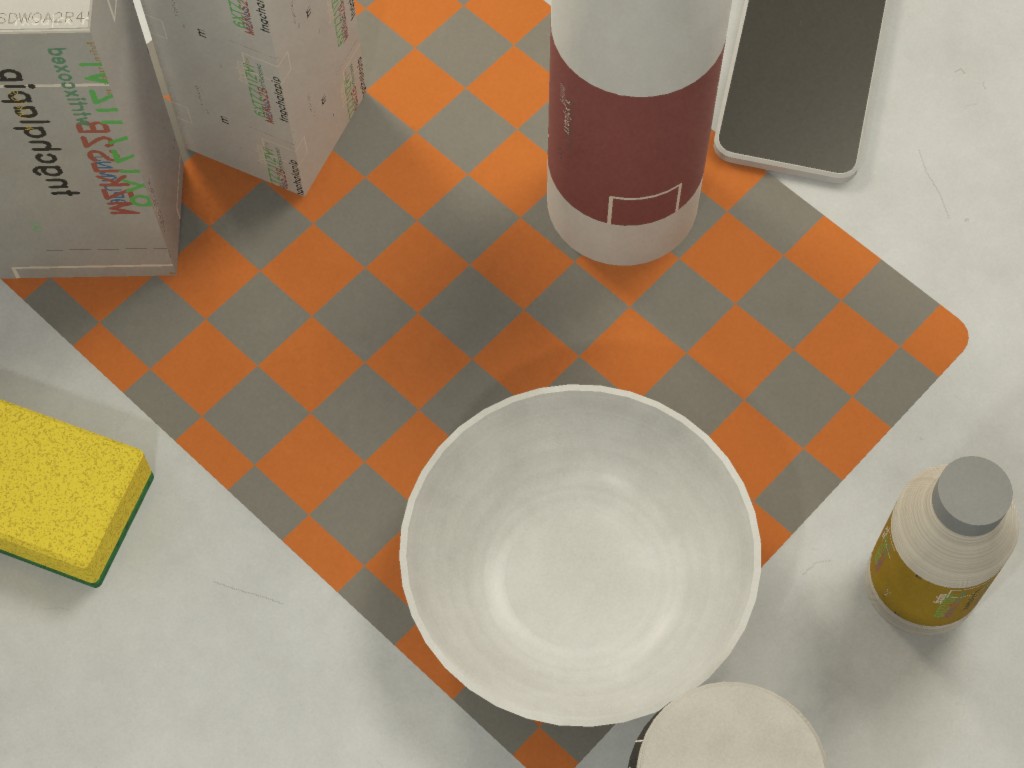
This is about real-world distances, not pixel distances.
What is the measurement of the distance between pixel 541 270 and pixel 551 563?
0.154 metres

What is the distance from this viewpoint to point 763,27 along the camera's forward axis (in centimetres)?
98.5

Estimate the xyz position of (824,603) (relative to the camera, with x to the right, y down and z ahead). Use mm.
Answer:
(142, 100, 863)

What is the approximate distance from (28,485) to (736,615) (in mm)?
323

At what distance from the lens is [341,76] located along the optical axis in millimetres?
933

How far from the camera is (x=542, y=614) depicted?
2.812 feet

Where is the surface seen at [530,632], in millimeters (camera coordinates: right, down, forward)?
(8, 112, 853)

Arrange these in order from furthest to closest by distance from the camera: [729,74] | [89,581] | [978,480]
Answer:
1. [729,74]
2. [89,581]
3. [978,480]

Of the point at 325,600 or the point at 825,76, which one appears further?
the point at 825,76

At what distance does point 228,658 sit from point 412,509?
110 millimetres

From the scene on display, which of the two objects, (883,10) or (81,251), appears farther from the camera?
(883,10)

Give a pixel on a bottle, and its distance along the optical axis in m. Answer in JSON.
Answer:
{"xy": [942, 546], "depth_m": 0.777}

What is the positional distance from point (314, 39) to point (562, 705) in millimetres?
325

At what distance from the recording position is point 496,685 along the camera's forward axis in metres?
0.819

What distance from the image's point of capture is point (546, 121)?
3.187 ft

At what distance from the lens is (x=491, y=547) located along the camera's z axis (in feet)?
2.853

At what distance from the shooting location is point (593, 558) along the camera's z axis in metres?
0.868

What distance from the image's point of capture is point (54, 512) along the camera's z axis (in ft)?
2.792
